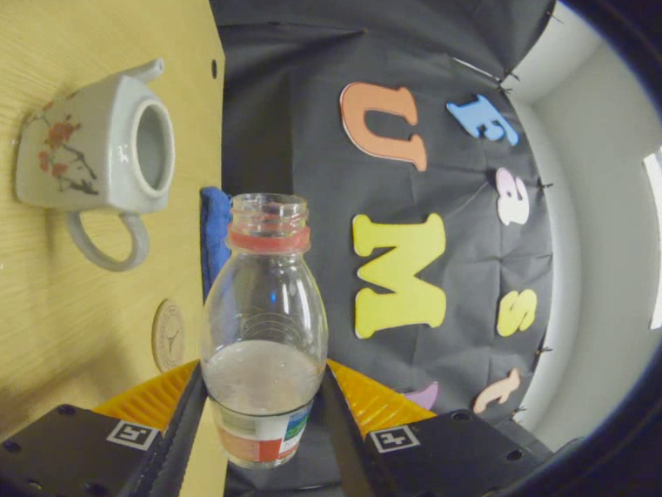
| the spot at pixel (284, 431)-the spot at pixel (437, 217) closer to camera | The spot at pixel (284, 431) |
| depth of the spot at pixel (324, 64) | 74.5cm |
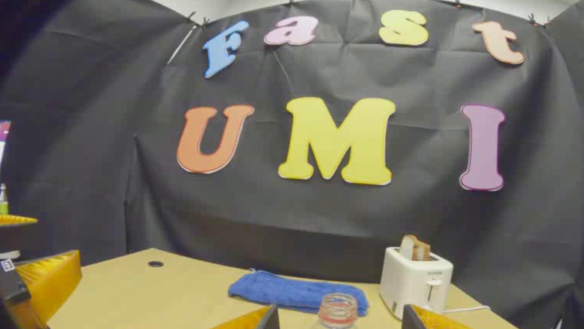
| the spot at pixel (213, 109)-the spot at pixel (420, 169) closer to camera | The spot at pixel (420, 169) |
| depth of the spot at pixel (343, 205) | 71.1cm |
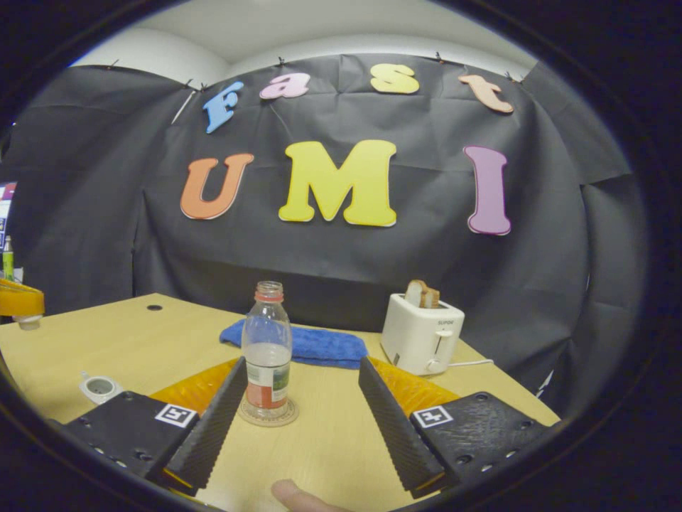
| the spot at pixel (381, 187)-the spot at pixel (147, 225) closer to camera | The spot at pixel (381, 187) |
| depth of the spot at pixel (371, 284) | 62.7cm |
